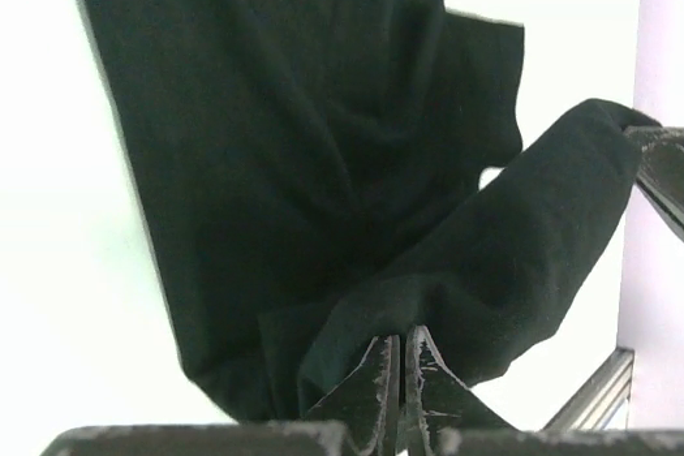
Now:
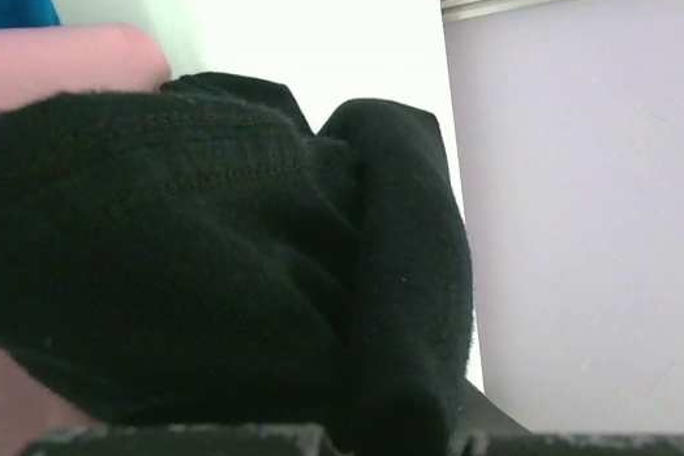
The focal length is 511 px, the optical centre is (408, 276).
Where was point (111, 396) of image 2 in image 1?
moved
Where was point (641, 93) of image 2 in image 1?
out of view
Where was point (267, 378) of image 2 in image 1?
moved
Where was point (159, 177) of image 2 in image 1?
moved
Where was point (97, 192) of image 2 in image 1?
moved
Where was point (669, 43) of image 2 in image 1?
out of view
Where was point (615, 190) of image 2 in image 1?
out of view
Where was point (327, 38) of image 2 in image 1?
out of view
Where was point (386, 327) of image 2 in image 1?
moved
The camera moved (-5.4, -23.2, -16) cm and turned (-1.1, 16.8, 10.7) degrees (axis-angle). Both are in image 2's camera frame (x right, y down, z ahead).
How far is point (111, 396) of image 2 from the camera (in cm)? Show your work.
Same point in image 1: it moved, so can't triangulate
Estimated depth ≈ 9.4 cm
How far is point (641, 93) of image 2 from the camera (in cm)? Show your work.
Same point in image 1: out of view, so can't triangulate
Estimated depth ≈ 68.8 cm
